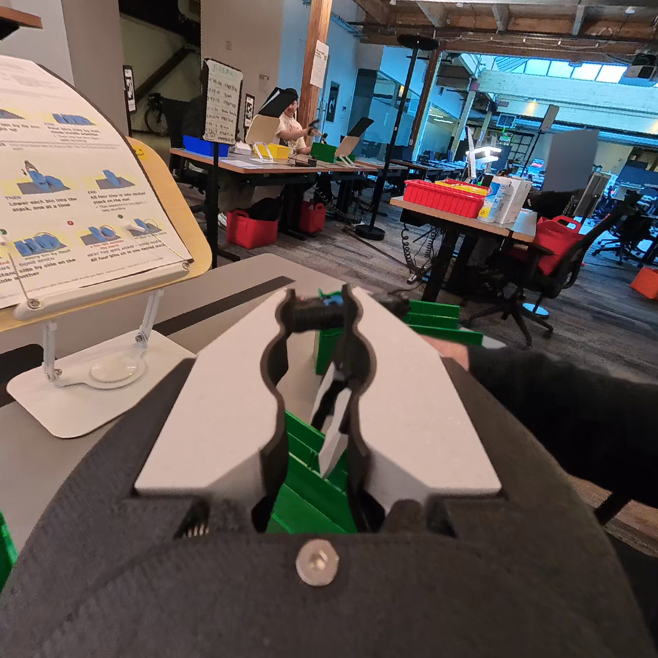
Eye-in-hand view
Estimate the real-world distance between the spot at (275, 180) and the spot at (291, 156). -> Approximately 679 millimetres.
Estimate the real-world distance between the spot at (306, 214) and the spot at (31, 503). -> Approximately 3648 millimetres.
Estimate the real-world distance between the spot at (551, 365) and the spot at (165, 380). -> Approximately 341 millimetres.
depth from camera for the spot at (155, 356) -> Approximately 575 millimetres.
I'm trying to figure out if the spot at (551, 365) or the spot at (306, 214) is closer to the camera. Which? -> The spot at (551, 365).
